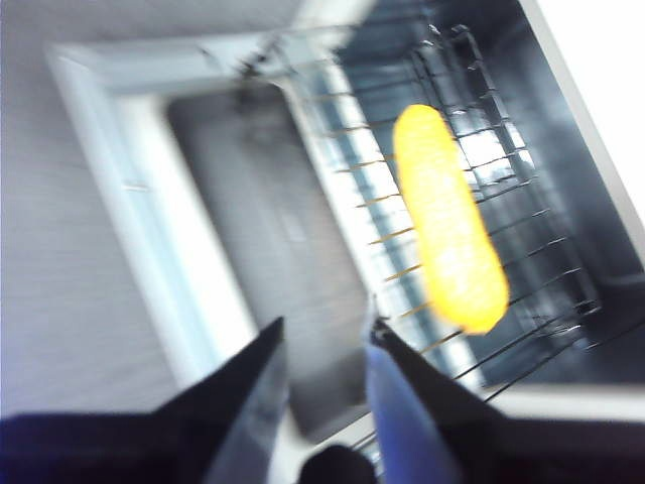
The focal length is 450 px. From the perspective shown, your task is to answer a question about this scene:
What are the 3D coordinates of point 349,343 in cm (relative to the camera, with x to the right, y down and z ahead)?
(1.3, 7.4, 32.8)

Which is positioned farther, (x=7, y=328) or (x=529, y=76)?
(x=529, y=76)

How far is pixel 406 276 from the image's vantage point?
1.072 feet

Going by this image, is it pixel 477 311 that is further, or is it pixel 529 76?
pixel 529 76

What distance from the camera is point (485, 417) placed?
0.074 metres

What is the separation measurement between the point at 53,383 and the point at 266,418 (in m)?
0.202

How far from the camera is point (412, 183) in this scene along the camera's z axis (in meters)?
0.274

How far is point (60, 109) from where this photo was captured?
0.921 feet

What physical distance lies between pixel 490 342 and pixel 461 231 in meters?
0.114

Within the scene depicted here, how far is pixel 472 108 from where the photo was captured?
0.395 meters

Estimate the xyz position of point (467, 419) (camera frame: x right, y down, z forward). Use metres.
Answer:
(0.023, 0.030, 0.077)

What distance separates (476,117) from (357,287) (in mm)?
185

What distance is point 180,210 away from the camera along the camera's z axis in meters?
0.298

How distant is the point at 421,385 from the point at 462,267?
0.563 feet

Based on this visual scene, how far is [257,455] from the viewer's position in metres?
0.095

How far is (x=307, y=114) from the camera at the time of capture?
36.1 centimetres

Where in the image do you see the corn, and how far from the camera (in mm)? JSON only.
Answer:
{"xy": [449, 217], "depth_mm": 258}

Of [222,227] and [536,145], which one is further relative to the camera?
[536,145]
